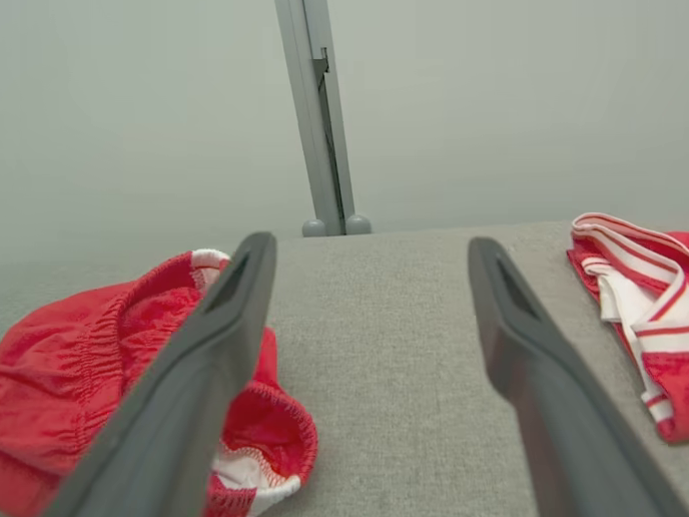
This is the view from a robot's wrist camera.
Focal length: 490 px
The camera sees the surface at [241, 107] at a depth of 27.9 in.
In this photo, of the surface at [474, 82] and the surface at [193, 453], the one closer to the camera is the surface at [193, 453].
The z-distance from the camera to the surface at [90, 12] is 26.2 in.
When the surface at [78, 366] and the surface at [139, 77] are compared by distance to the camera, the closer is the surface at [78, 366].
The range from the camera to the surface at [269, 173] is 29.8 in.
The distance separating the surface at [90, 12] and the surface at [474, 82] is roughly 21.0 in.
